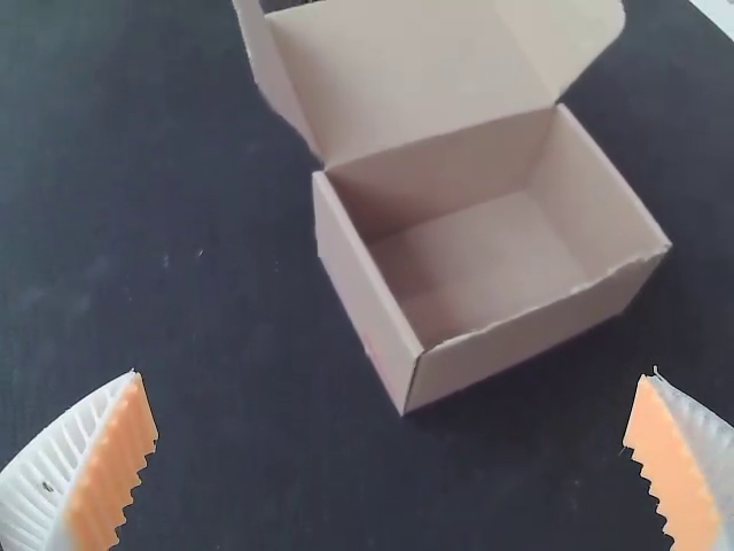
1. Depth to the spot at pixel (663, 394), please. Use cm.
11.5 cm
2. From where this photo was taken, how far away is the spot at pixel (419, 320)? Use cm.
40.5 cm
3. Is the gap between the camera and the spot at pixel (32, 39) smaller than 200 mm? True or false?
false
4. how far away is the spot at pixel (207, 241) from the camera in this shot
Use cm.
42.8 cm
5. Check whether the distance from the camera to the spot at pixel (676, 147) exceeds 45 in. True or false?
false
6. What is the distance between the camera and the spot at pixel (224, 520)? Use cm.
33.1 cm
